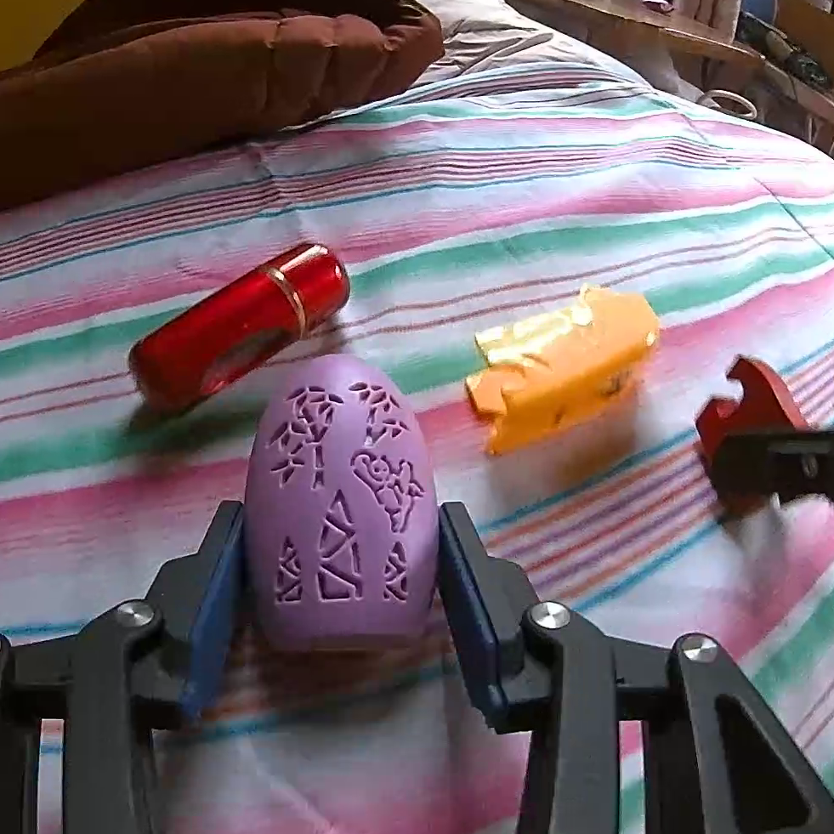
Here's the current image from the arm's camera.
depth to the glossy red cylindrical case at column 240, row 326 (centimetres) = 14.5
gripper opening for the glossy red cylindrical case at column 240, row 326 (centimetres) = 2.5
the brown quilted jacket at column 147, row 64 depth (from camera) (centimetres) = 21.1
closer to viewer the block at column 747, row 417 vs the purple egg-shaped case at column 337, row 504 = purple egg-shaped case
